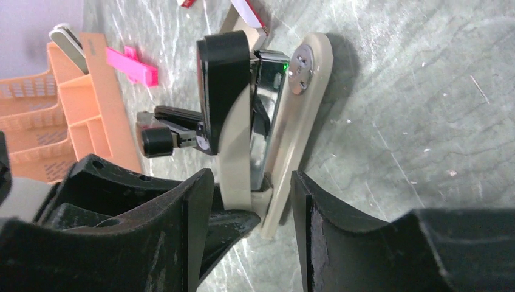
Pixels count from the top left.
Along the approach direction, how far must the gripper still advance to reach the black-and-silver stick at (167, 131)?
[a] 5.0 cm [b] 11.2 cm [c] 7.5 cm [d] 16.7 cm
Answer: c
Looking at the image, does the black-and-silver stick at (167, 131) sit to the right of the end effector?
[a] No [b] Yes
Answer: a
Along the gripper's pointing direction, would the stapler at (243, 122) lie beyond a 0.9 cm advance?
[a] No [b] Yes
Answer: b
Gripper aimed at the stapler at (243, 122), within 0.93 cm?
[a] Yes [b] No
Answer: b
